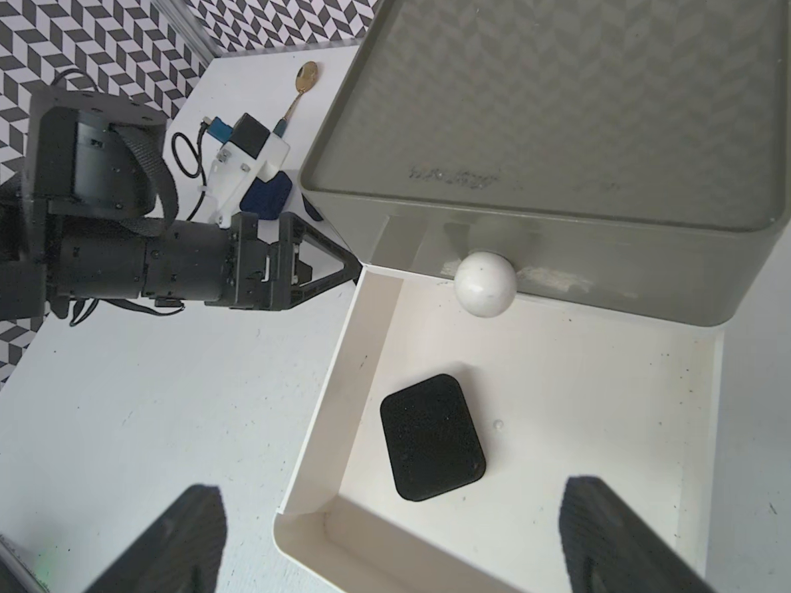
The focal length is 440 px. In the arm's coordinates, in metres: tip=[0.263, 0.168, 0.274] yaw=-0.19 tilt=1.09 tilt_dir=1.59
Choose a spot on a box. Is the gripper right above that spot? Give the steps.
Box: pixel (598, 385)
Going straight down, the gripper lands at: (509, 540)
Gap right in the picture ≈ 0.065 m
Gap up in the picture ≈ 0.073 m
Picture right, in the arm's axes = (cos(yaw), sin(yaw)) = (cos(-0.19), sin(-0.19)) = (0.982, -0.189)
Picture up, in the arm's axes = (-sin(yaw), cos(yaw)) = (0.189, 0.982)
Move = gap right × picture right + gap up × picture up = 0.065 × (0.982, -0.189) + 0.073 × (0.189, 0.982) = (0.078, 0.059) m
New position = tip + move = (0.263, 0.168) + (0.078, 0.059) = (0.341, 0.227) m
Distance to move = √(0.078² + 0.059²) = 0.098 m
Lined up (within 0.02 m)? 0.098 ≥ 0.02, so no
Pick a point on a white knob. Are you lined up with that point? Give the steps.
White knob: pixel (483, 277)
Going straight down, the gripper lands at: (509, 540)
Gap right in the picture ≈ 0.020 m (measured parallel to the ground, though from here the point appears left of the landing spot)
Gap up in the picture ≈ 0.086 m
Picture right, in the arm's axes = (cos(yaw), sin(yaw)) = (cos(-0.19), sin(-0.19)) = (0.982, -0.189)
Picture up, in the arm's axes = (-sin(yaw), cos(yaw)) = (0.189, 0.982)
Move = gap right × picture right + gap up × picture up = 0.020 × (0.982, -0.189) + 0.086 × (0.189, 0.982) = (0.036, 0.081) m
New position = tip + move = (0.263, 0.168) + (0.036, 0.081) = (0.299, 0.249) m
Distance to move = √(0.036² + 0.081²) = 0.089 m
Lined up (within 0.02 m)? 0.089 ≥ 0.02, so no
